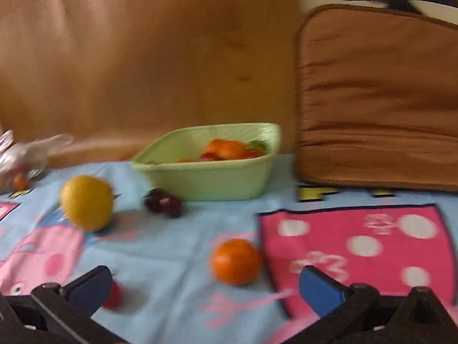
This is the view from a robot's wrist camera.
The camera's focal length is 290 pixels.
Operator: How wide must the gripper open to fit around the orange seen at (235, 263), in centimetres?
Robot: 4 cm
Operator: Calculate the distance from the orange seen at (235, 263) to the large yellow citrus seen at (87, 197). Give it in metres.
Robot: 0.17 m
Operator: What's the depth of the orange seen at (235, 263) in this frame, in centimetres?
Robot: 20 cm
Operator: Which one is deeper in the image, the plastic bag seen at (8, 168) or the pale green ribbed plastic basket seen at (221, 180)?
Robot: The plastic bag
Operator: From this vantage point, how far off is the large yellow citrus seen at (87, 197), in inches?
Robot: 11 in
